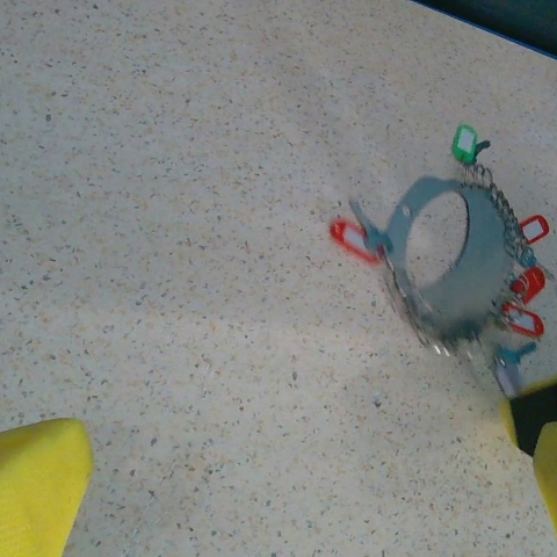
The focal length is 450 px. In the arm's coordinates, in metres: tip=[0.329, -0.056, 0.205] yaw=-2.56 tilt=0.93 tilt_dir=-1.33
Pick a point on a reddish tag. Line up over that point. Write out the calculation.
Reddish tag: at (347, 234)
Going straight down, the gripper lands at: (176, 451)
Error right in the picture: about 0.112 m
Error up in the picture: about 0.160 m
Picture right, in the arm's axes = (cos(yaw), sin(yaw)) = (cos(-2.56), sin(-2.56)) = (-0.836, -0.549)
Picture up, in the arm's axes = (-sin(yaw), cos(yaw)) = (0.549, -0.836)
Move = error right * picture right + error up * picture up = 0.112 * (-0.836, -0.549) + 0.160 * (0.549, -0.836) = (-0.006, -0.195) m
Goal = tip + move = (0.329, -0.056) + (-0.006, -0.195) = (0.323, -0.251) m
Distance to move = sqrt((-0.006)^2 + (-0.195)^2) = 0.195 m
Lined up before moving (within 0.02 m)? 0.195 >= 0.02, so no
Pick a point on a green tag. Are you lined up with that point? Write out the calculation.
Green tag: at (465, 138)
Going straight down, the gripper lands at: (176, 451)
Error right in the picture: about 0.246 m
Error up in the picture: about 0.291 m
Picture right, in the arm's axes = (cos(yaw), sin(yaw)) = (cos(-2.56), sin(-2.56)) = (-0.836, -0.549)
Picture up, in the arm's axes = (-sin(yaw), cos(yaw)) = (0.549, -0.836)
Move = error right * picture right + error up * picture up = 0.246 * (-0.836, -0.549) + 0.291 * (0.549, -0.836) = (-0.046, -0.378) m
Goal = tip + move = (0.329, -0.056) + (-0.046, -0.378) = (0.283, -0.434) m
Distance to move = sqrt((-0.046)^2 + (-0.378)^2) = 0.381 m
Lined up (within 0.02 m)? 0.381 >= 0.02, so no
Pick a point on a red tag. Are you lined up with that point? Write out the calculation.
Red tag: at (522, 322)
Going straight down, the gripper lands at: (176, 451)
Error right in the picture: about 0.284 m
Error up in the picture: about 0.109 m
Picture right, in the arm's axes = (cos(yaw), sin(yaw)) = (cos(-2.56), sin(-2.56)) = (-0.836, -0.549)
Picture up, in the arm's axes = (-sin(yaw), cos(yaw)) = (0.549, -0.836)
Move = error right * picture right + error up * picture up = 0.284 * (-0.836, -0.549) + 0.109 * (0.549, -0.836) = (-0.178, -0.247) m
Goal = tip + move = (0.329, -0.056) + (-0.178, -0.247) = (0.151, -0.303) m
Distance to move = sqrt((-0.178)^2 + (-0.247)^2) = 0.304 m
Lined up (within 0.02 m)? 0.304 >= 0.02, so no
